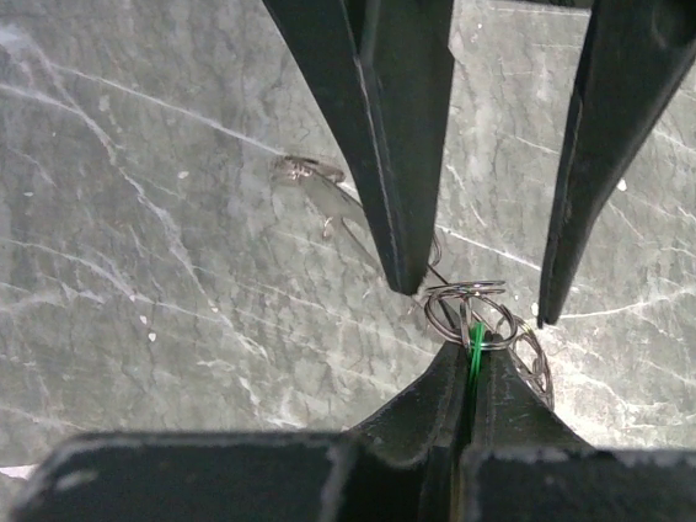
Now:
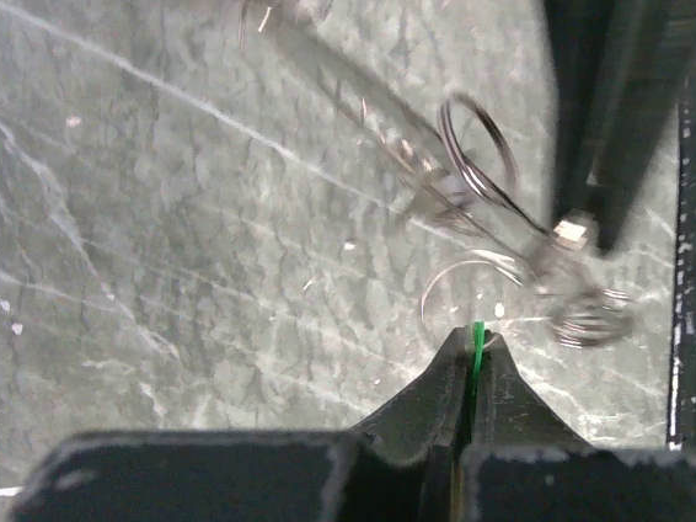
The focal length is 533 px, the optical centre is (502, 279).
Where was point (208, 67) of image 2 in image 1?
[279, 119]
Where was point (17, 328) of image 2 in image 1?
[152, 336]
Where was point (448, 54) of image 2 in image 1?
[478, 84]
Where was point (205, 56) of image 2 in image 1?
[277, 110]
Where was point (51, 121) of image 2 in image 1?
[167, 176]
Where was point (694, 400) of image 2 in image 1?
out of view
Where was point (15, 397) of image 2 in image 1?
[153, 389]
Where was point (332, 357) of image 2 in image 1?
[389, 354]
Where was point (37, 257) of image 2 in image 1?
[162, 282]
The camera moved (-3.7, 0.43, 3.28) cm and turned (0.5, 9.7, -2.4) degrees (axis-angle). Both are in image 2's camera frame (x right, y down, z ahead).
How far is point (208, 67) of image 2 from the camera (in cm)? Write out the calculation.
In image 1: (279, 119)
Lens distortion: small
Without the rotation = (279, 119) rotated by (-0.5, -9.7, 2.4) degrees = (172, 98)
Disparity in x = 172 - 208 = -36 px
Pixels from centre = 172 - 502 = -330 px
Depth = (focal length × move right - pixels from centre × move ahead) / disparity = (533 × (-3.7) - (-330) × 3.28) / (-36) = (-1972.1 - (-1082.4)) / (-36) = -889.7 / (-36) = 24.7 cm
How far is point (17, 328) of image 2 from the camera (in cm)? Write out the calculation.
In image 1: (152, 336)
Lens distortion: too large to triangulate
Depth ≈ 22.6 cm
